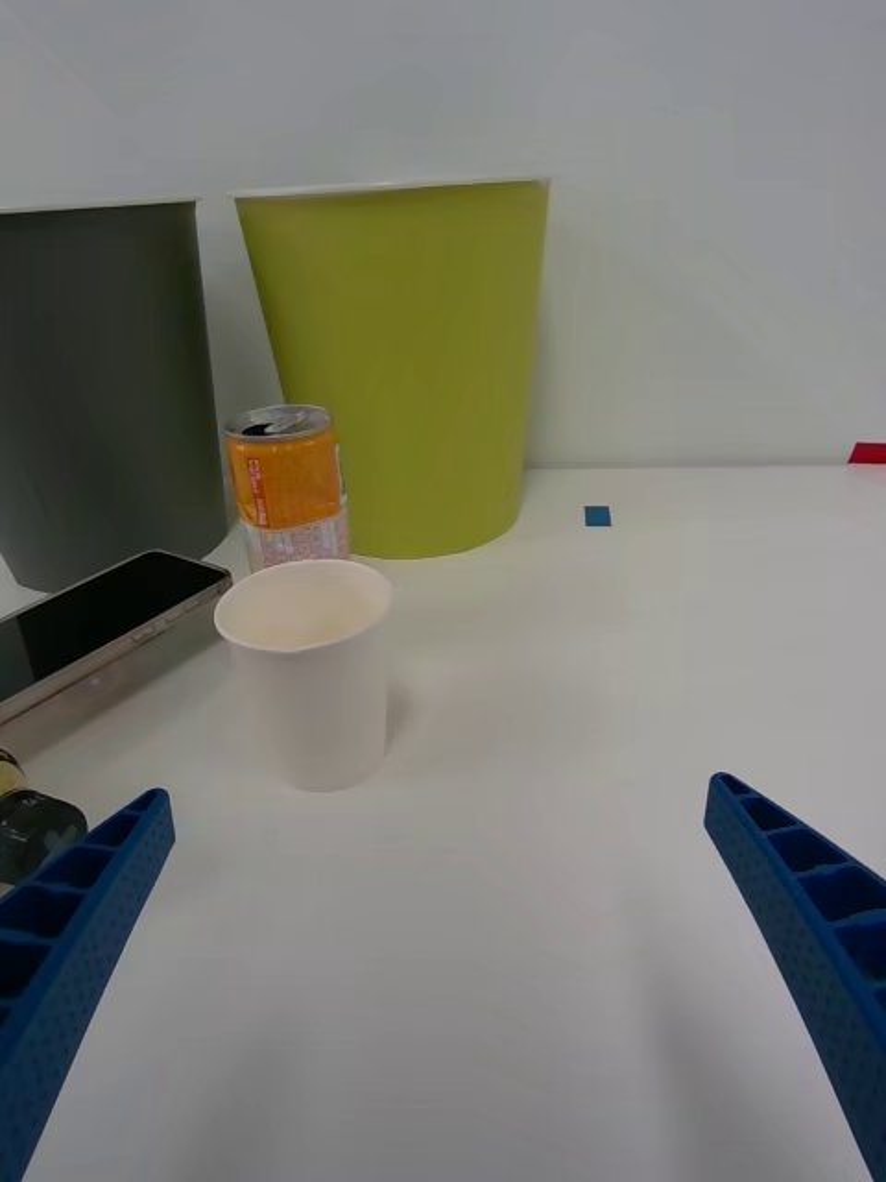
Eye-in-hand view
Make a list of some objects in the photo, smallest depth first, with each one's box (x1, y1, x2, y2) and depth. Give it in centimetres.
- white paper cup: [214, 560, 393, 790], 33.4 cm
- orange soda can: [225, 404, 349, 571], 33.6 cm
- smartphone: [0, 550, 233, 724], 35.3 cm
- yellow-green bin: [234, 179, 548, 558], 40.7 cm
- dark gray bin: [0, 201, 227, 591], 43.9 cm
- blue square: [585, 506, 611, 526], 54.5 cm

